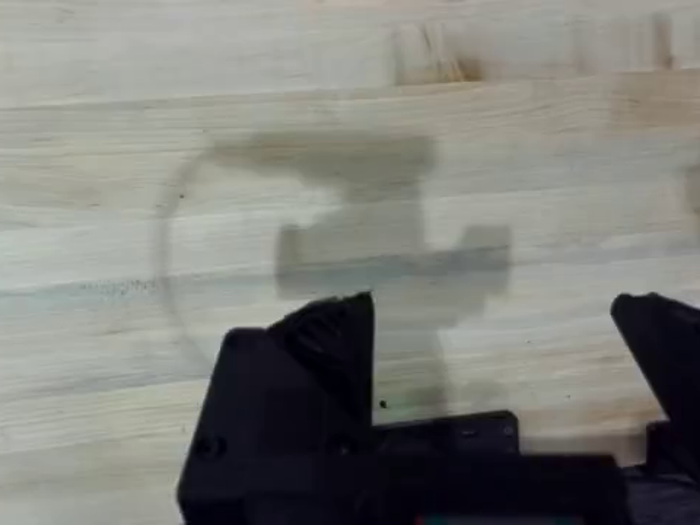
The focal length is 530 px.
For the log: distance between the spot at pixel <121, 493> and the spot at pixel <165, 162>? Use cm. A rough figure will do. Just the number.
28

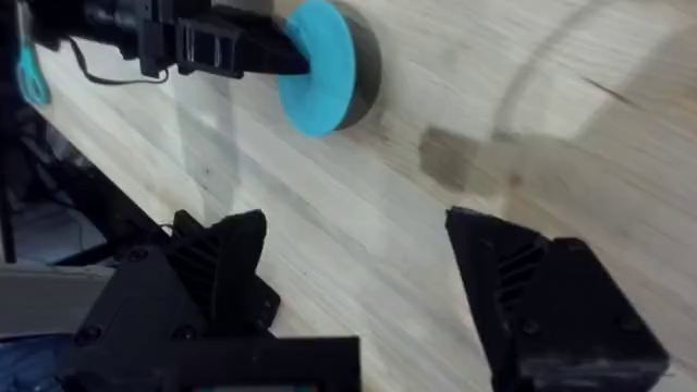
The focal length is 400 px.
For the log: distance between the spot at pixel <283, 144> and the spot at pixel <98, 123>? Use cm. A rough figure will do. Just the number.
39

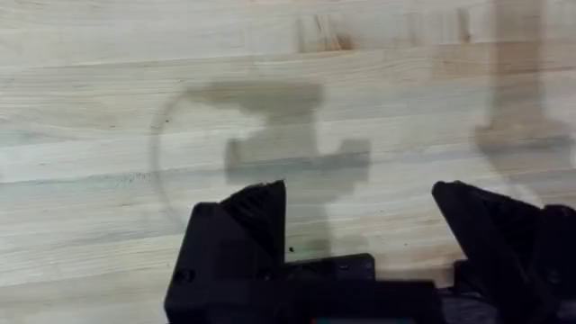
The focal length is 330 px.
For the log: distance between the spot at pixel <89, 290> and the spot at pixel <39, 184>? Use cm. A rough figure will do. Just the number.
16

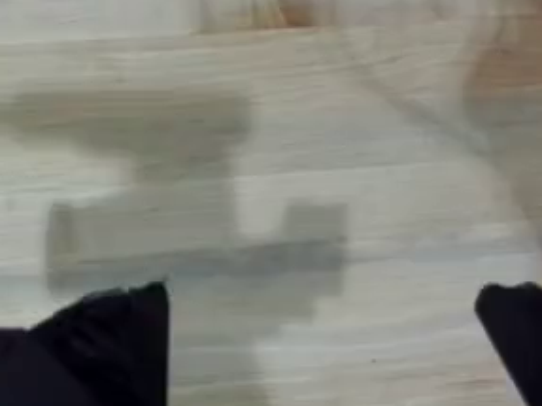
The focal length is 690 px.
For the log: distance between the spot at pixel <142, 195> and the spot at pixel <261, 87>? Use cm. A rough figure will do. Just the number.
10

